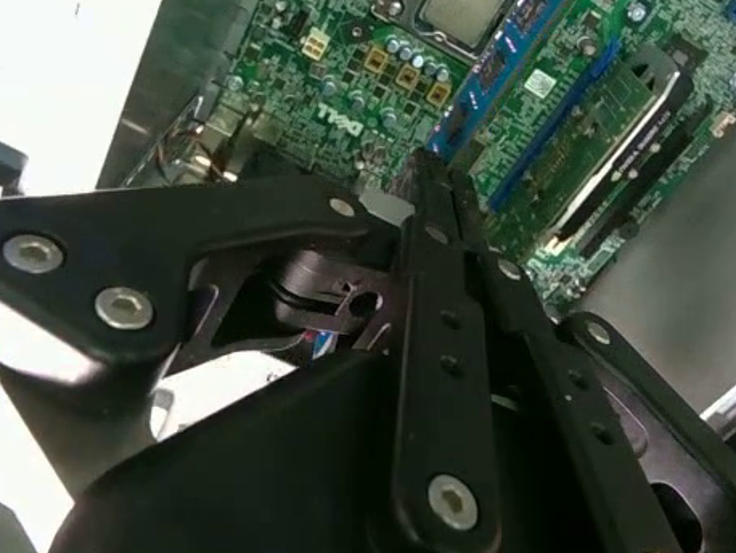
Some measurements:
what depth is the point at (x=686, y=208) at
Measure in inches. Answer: About 13.2 inches.
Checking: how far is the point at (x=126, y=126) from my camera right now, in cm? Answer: About 20.9 centimetres.
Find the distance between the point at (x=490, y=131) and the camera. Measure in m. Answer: About 0.338 metres.
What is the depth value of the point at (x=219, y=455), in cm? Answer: About 6.8 centimetres.
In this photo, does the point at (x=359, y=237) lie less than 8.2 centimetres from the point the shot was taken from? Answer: No.
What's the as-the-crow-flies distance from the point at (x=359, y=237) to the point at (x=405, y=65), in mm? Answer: About 224 millimetres.
